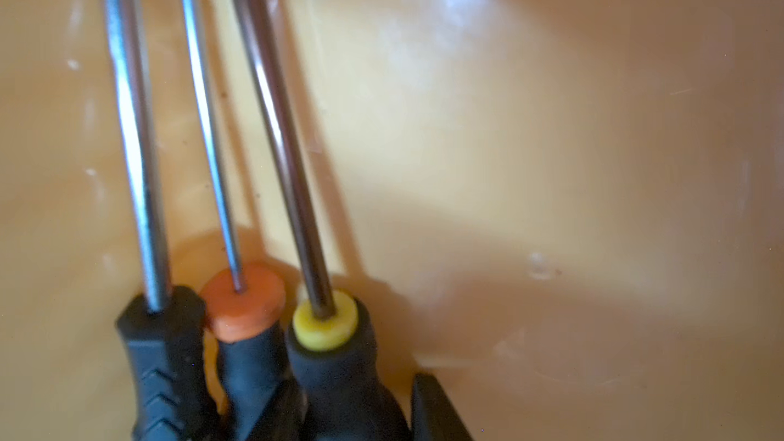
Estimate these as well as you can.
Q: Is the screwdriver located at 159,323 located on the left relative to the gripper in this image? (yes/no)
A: yes
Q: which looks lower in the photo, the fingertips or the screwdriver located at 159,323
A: the fingertips
